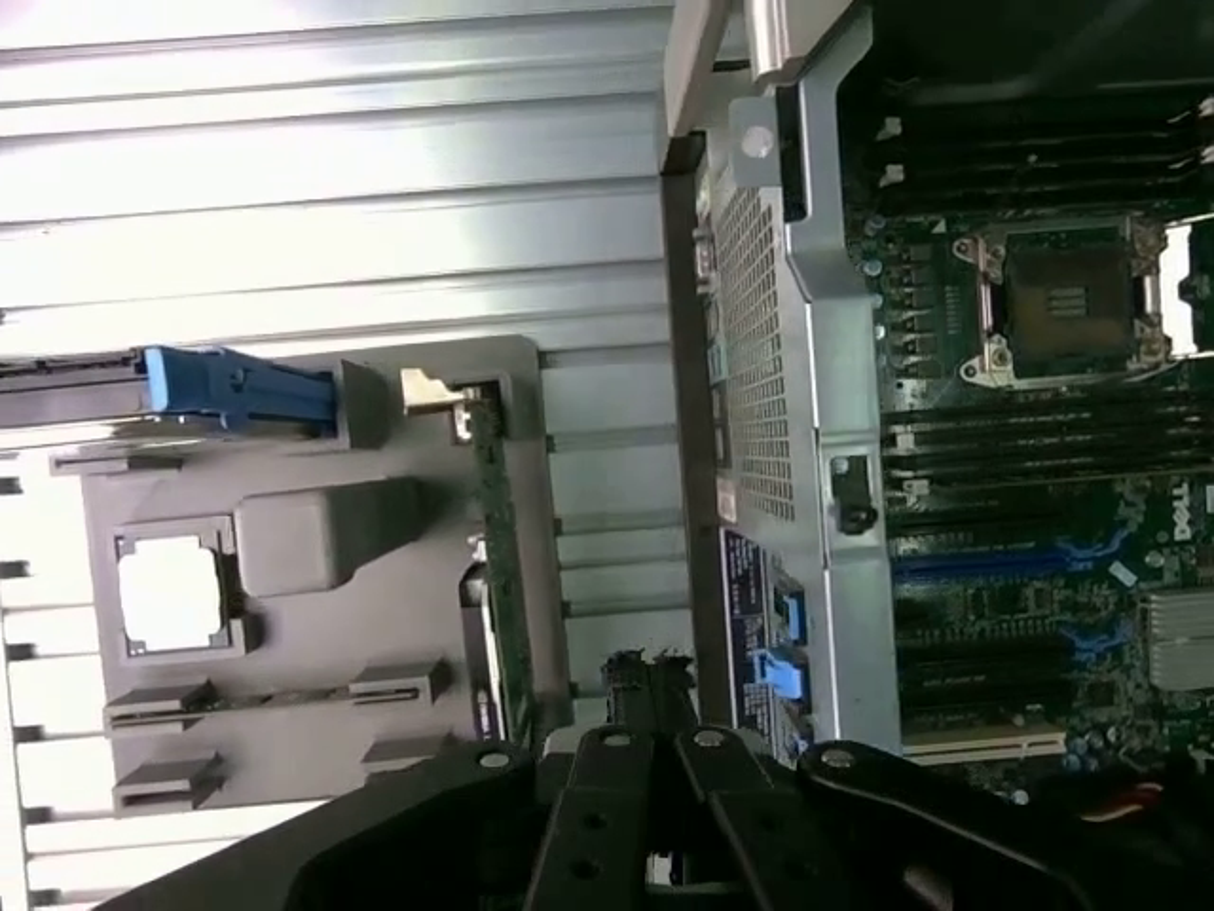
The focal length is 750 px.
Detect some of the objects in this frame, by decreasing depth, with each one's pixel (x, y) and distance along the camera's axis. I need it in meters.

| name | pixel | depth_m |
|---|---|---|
| green computer motherboard | [1048, 456] | 0.338 |
| silver heat sink | [1180, 623] | 0.335 |

